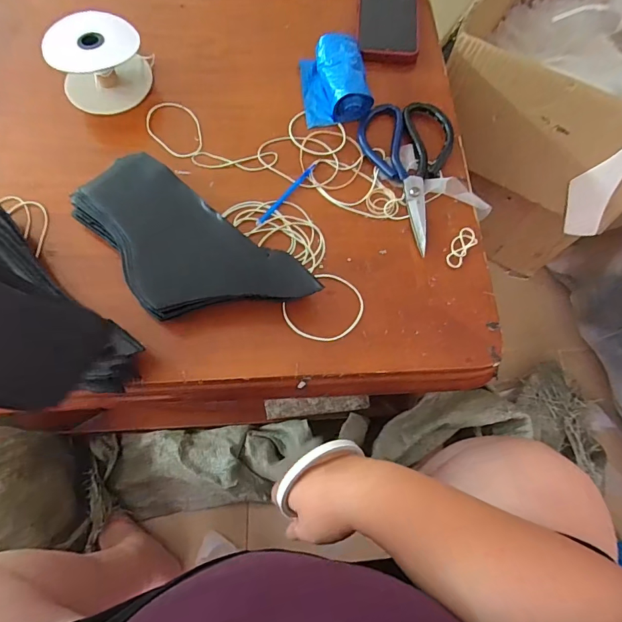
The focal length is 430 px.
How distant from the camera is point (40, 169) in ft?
1.566

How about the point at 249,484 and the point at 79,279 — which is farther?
the point at 249,484

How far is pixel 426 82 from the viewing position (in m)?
0.532

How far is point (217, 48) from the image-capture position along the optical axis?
1.792 ft

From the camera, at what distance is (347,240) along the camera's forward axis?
0.447 metres

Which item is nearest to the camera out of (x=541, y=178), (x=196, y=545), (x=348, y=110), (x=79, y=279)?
(x=79, y=279)

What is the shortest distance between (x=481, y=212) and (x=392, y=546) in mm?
348

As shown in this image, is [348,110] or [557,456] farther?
[348,110]

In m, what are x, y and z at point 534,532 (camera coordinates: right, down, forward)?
(0.158, 0.157, 0.303)

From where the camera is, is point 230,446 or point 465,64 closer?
point 465,64

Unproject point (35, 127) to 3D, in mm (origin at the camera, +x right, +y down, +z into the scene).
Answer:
(-322, -215, 500)

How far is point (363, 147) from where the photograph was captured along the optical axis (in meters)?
0.489

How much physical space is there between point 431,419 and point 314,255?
1.215 ft

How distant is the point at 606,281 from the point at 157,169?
2.388ft

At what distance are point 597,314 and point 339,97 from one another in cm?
58.2

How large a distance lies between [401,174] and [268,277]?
8.00 inches

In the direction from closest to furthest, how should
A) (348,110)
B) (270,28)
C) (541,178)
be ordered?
(348,110), (270,28), (541,178)

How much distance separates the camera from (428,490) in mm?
321

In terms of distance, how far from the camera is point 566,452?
0.692 metres

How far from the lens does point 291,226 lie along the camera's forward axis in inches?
17.69

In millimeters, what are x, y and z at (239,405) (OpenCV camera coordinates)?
(-116, 152, 692)

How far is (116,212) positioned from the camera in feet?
1.317

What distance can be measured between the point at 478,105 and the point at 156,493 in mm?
775
